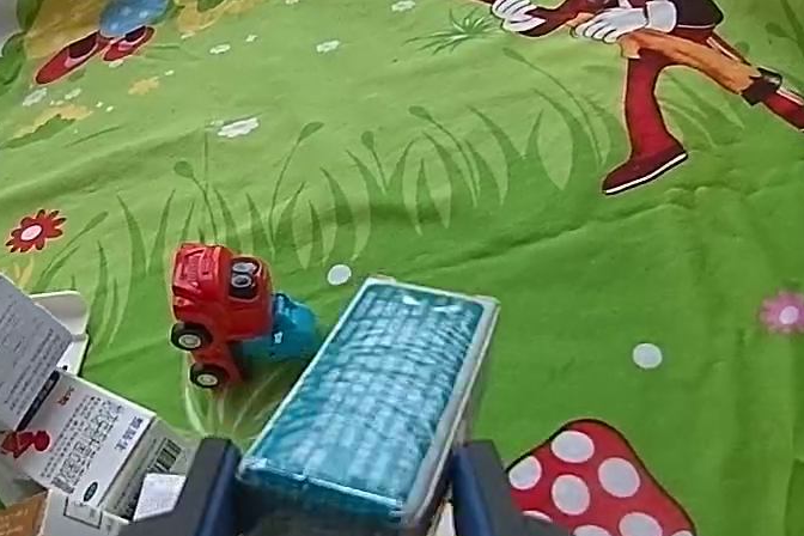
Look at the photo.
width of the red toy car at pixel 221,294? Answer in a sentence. To fit around the red toy car at pixel 221,294, the fingers should spread 3 centimetres.
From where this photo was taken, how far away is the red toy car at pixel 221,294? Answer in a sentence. Along the camera's viewing axis, the red toy car at pixel 221,294 is 24 centimetres out.
